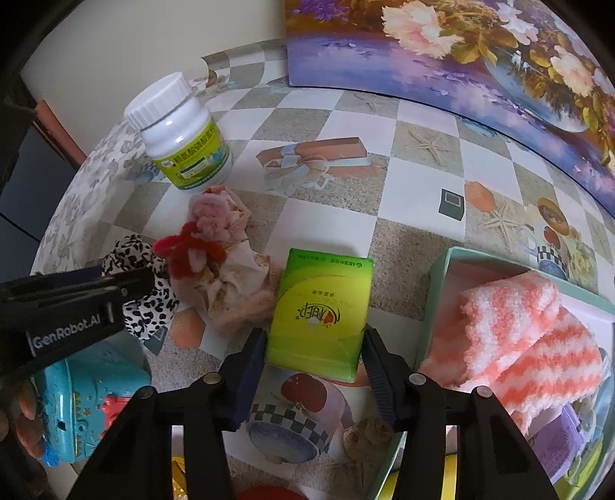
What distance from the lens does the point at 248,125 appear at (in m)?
0.212

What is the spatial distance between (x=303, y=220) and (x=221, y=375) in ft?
0.373

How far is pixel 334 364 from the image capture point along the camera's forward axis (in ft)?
0.343

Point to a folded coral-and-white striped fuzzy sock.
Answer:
[523,339]

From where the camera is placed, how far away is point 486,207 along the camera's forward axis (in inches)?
5.72

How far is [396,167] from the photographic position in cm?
16.7

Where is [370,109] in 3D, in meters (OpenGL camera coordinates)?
(0.061, 0.169, -0.199)

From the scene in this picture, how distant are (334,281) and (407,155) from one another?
134mm

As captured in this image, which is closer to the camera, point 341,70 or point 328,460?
point 328,460

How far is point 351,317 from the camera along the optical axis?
4.36 inches

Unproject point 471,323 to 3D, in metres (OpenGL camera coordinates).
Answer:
(0.064, -0.021, -0.077)

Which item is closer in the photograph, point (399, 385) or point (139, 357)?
point (399, 385)

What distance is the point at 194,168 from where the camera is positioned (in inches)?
5.94

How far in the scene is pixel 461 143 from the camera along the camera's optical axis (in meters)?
0.171

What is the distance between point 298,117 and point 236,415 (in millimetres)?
249

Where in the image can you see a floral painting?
(481, 58)

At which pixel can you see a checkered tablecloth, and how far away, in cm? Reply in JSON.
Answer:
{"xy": [415, 185], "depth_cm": 15.9}

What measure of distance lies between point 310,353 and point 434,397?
0.061 m

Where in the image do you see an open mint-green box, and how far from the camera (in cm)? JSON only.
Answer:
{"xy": [438, 281], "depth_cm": 10.7}

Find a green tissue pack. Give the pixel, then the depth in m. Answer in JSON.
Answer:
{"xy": [323, 312], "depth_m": 0.112}

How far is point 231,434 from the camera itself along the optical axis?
11.6cm

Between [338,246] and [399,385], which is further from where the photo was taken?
[338,246]
